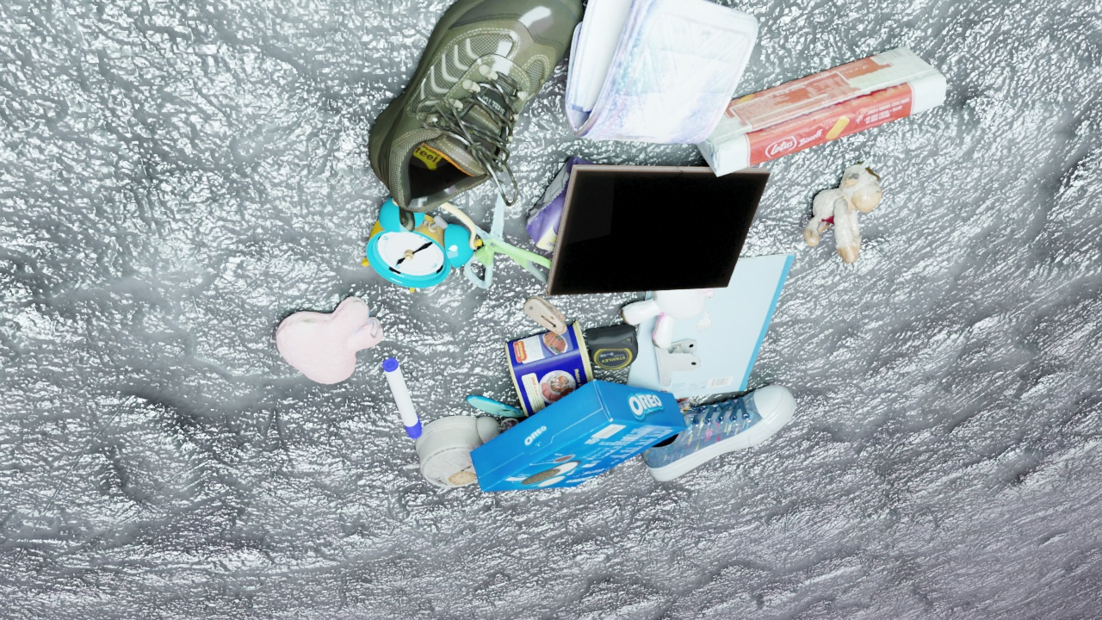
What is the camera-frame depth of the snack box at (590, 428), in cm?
100.7
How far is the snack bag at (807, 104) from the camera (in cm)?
74.9
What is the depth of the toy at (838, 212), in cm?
87.1
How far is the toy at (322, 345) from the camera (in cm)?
85.3
